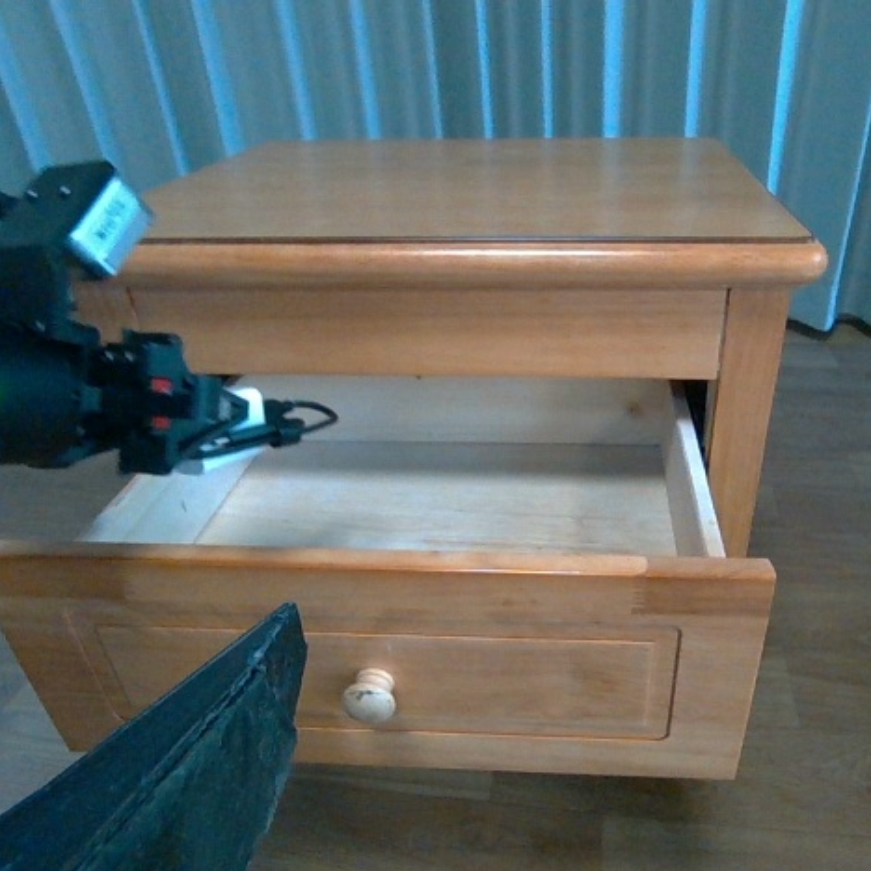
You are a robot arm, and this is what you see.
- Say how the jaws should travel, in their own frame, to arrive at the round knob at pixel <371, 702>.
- Left 0.085 metres, then down 0.202 metres, then forward 0.164 metres.
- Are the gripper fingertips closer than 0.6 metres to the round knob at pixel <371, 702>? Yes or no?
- Yes.
